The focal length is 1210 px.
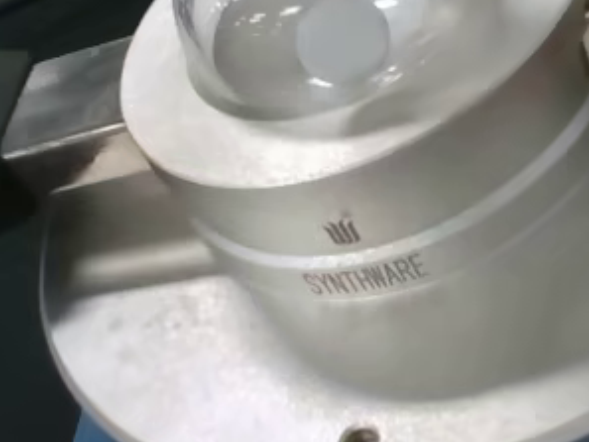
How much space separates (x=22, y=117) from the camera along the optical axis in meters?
0.217

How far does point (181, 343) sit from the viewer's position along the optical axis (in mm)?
196

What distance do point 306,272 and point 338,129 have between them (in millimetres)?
25

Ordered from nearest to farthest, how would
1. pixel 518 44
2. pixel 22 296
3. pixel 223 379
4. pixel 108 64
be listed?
pixel 518 44 < pixel 223 379 < pixel 108 64 < pixel 22 296

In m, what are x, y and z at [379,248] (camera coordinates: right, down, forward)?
(0.012, 0.004, 0.177)

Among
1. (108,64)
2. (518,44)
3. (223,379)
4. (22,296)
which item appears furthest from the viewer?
(22,296)

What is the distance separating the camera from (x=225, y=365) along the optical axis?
189 mm

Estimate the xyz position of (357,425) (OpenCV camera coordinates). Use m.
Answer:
(0.009, 0.029, 0.171)

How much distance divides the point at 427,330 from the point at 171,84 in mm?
57

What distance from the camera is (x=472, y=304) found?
6.95 inches

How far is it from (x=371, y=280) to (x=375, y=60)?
3.3 cm

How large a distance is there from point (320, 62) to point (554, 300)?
4.7 cm

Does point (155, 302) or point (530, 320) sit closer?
point (530, 320)

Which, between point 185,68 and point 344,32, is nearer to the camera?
point 344,32

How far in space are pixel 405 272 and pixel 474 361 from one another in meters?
0.017

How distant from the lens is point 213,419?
0.598 feet

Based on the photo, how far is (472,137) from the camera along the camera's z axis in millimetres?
167

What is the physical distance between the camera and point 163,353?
0.641 feet

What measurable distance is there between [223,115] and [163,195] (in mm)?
35

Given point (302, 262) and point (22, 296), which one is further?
point (22, 296)

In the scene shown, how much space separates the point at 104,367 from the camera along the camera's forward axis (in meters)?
0.199

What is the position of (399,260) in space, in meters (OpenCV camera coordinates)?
(0.015, 0.006, 0.177)

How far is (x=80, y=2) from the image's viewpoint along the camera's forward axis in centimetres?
47.4
